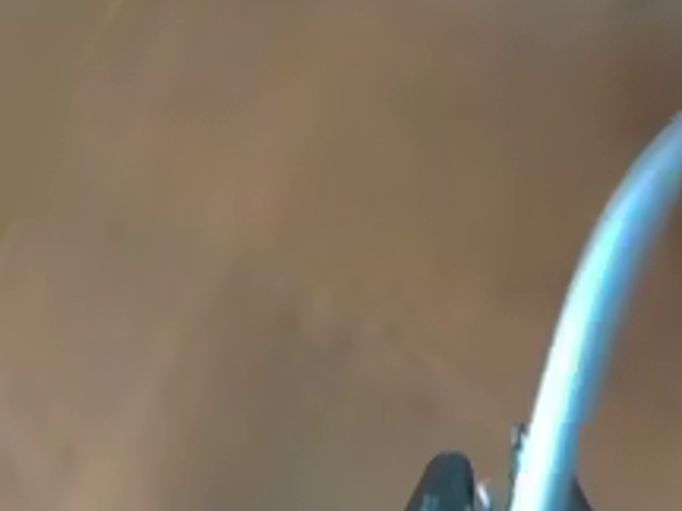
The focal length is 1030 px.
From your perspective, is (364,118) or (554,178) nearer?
(554,178)

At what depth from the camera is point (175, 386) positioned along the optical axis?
739mm

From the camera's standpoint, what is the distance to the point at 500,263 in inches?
21.80

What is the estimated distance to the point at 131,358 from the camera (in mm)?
793

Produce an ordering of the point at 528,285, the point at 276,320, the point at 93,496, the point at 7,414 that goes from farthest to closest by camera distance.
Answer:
the point at 7,414 > the point at 93,496 > the point at 276,320 > the point at 528,285

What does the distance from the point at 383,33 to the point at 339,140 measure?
0.264ft

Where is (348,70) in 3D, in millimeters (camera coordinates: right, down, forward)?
(7, -129, 714)

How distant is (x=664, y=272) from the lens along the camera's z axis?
47.7cm

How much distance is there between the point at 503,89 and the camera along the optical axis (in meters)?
0.596

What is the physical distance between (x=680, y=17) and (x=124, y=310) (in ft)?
1.601

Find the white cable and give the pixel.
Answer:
[642, 231]

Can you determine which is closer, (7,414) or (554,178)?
(554,178)

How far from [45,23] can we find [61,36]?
19mm

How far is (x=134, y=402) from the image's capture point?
0.768m

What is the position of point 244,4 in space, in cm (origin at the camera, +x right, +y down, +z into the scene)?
(-7.7, -20.7, 84.7)

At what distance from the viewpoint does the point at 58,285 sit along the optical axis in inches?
35.96

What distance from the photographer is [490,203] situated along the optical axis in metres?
0.574

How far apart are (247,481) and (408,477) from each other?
134 mm
